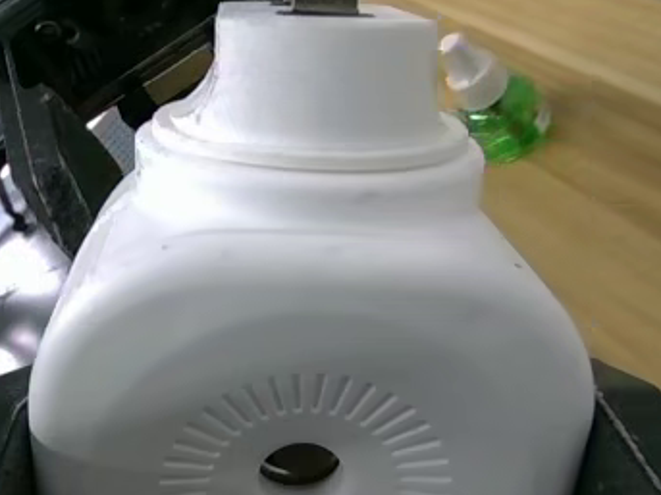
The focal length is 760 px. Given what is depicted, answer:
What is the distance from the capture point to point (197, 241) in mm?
69

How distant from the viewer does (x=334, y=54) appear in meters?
0.069

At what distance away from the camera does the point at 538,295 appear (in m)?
0.075

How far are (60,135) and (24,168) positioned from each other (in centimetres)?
1.0

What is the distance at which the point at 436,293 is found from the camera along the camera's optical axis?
0.231ft

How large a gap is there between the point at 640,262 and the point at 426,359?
32.6cm

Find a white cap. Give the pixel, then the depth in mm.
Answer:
[471,70], 408 mm

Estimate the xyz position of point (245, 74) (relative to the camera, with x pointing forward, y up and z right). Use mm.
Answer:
(71, 16, -8)

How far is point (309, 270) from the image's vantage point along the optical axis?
0.069 meters

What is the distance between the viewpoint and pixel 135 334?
68mm

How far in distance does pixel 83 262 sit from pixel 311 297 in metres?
0.024

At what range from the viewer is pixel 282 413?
2.89 inches

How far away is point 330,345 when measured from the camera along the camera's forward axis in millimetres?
71

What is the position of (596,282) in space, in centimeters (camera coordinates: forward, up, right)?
(37.7, -1.7, 12.5)
